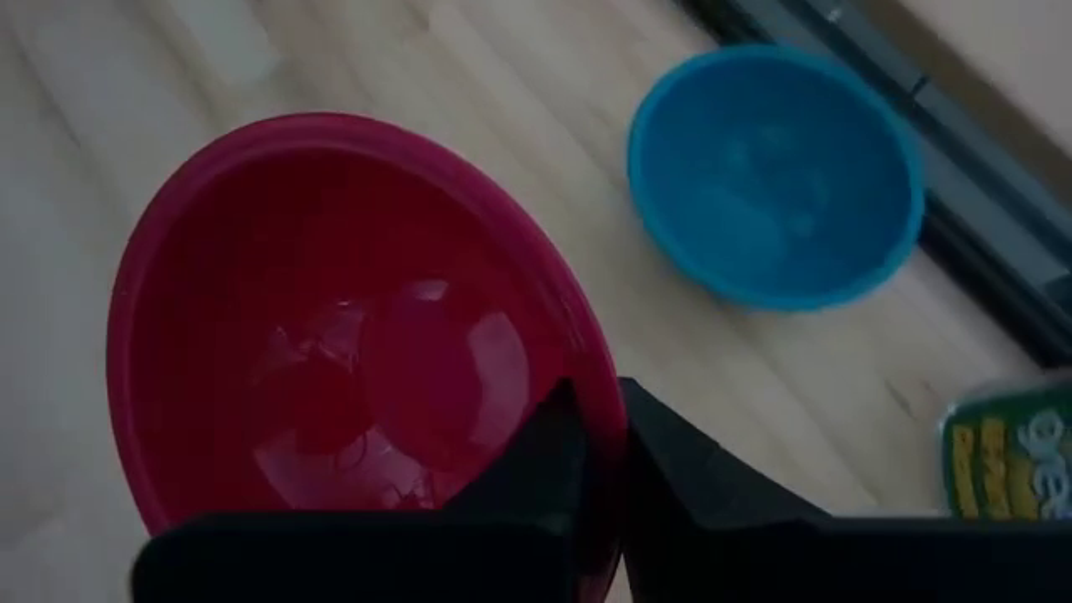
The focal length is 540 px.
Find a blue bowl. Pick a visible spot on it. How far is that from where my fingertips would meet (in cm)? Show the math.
Where the fingertips would meet: at (590, 396), depth ≈ 10.9 cm
Blue bowl: at (776, 175), depth ≈ 33.4 cm
Ahead = object depth - fingertip depth = 33.4 - 10.9 = 22.5 cm
Right of the fingertips ≈ 13.7 cm
Down from the fingertips ≈ -9.8 cm
Straight-line distance = √(ahead² + right² + down²) = √(22.5² + 13.7² + (-9.8)²) = 28.1 cm
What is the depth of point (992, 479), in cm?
26.4
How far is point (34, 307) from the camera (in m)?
0.31
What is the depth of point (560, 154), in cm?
35.7
